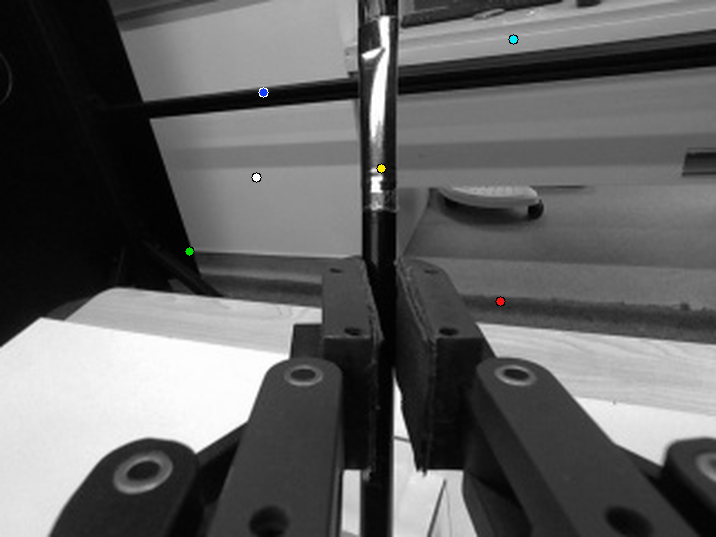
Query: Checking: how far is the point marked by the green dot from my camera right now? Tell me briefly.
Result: Its depth is about 5.4 feet.
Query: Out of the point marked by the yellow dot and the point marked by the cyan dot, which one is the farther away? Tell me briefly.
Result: I'd go with the point marked by the cyan dot.
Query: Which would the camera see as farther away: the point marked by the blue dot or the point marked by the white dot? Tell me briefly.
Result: That's the point marked by the white dot.
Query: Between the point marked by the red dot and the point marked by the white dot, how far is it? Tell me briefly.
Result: That's roughly 2.8 feet.
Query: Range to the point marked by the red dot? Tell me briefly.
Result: It's about 4.8 feet away.
